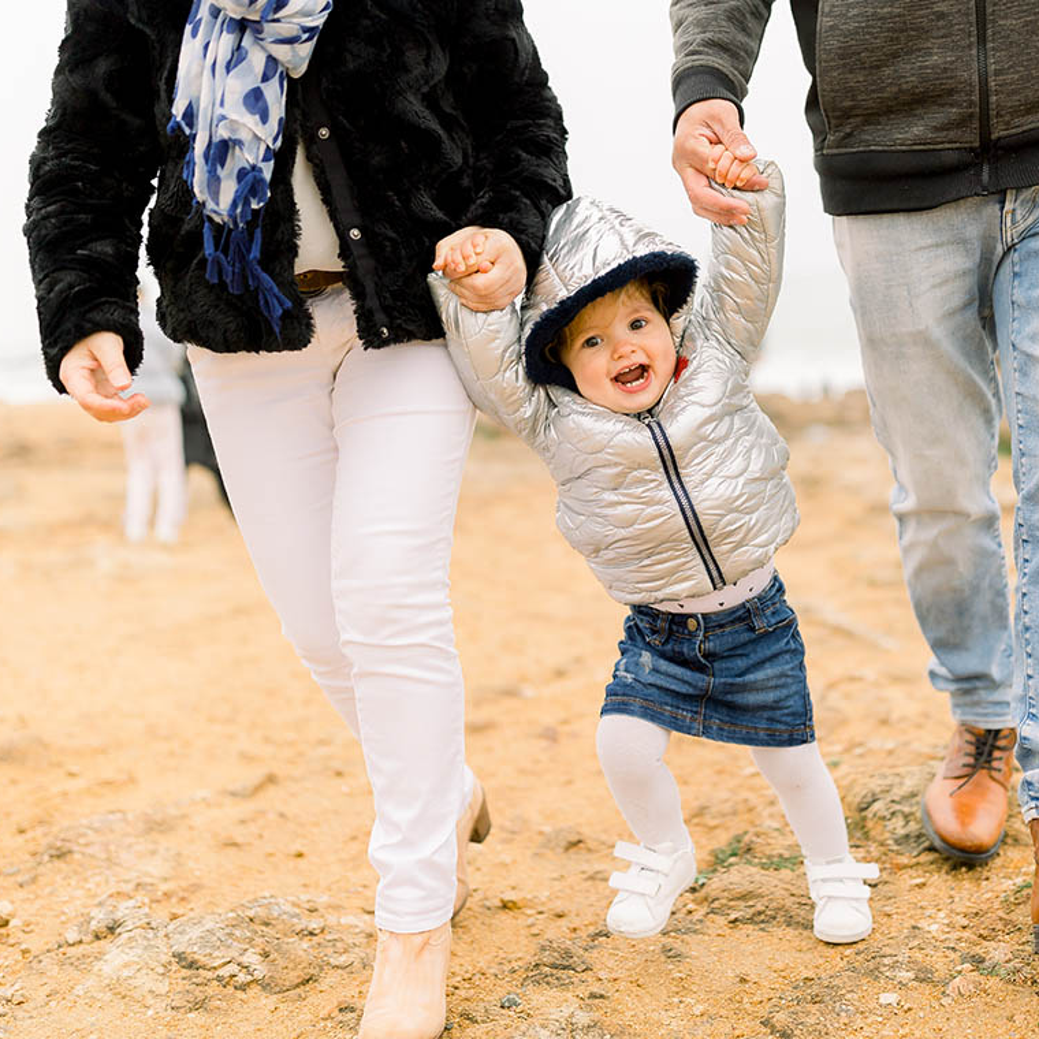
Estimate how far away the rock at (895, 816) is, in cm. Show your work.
Endpoints: (911, 766), (911, 855)
Real size ~ 20.7 cm
Size in the image = 855 - 766 = 89 px
Focal length ~ 1280 px
Distance = focal length * real size / size in the image = 1280 * 20.7 / 89 = 297.7 cm
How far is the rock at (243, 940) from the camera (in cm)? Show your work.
Endpoints: (175, 961), (323, 928)
Real size ~ 29.5 cm
Size in the image = sqrt((323 - 175)**2 + (961 - 928)**2) = 152 px
Distance = focal length * real size / size in the image = 1280 * 29.5 / 152 = 248.4 cm
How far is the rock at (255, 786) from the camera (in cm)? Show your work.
Endpoints: (229, 796), (278, 777)
Real size ~ 14.5 cm
Size in the image = sqrt((278 - 229)**2 + (796 - 777)**2) = 53 px
Distance = focal length * real size / size in the image = 1280 * 14.5 / 53 = 350.2 cm
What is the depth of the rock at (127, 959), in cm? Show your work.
Endpoints: (94, 963), (172, 963)
Real size ~ 14.7 cm
Size in the image = 172 - 94 = 78 px
Distance = focal length * real size / size in the image = 1280 * 14.7 / 78 = 241.2 cm
